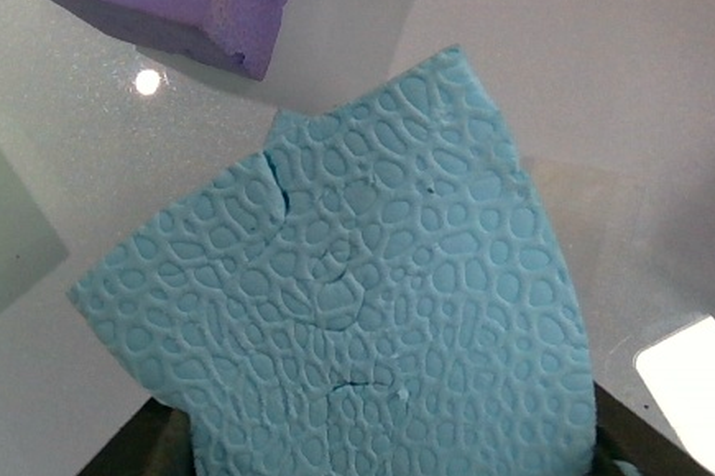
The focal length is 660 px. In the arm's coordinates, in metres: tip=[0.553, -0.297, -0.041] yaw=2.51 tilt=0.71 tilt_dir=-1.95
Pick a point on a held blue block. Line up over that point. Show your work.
Held blue block: pixel (360, 360)
Where the gripper would land: (365, 374)
Error right in the picture ≈ 0.002 m
Error up in the picture ≈ 0.003 m
Picture right, in the arm's axes = (cos(yaw), sin(yaw)) = (cos(2.51), sin(2.51)) = (-0.807, 0.590)
Picture up, in the arm's axes = (-sin(yaw), cos(yaw)) = (-0.590, -0.807)
Move = error right × picture right + error up × picture up = 0.002 × (-0.807, 0.590) + 0.003 × (-0.590, -0.807) = (-0.003, -0.001) m
New position = tip + move = (0.553, -0.297) + (-0.003, -0.001) = (0.550, -0.298) m
Length of the move = √((-0.003)² + (-0.001)²) = 0.003 m
Lined up already (within 0.02 m)? 0.003 < 0.02, so yes
